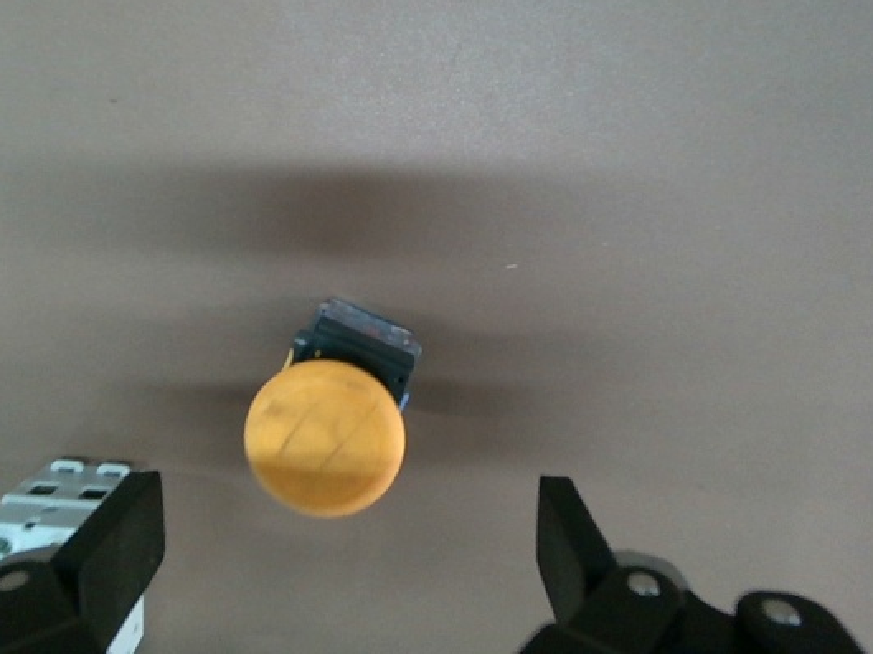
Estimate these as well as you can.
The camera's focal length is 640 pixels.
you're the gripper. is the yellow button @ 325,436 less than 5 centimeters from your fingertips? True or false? true
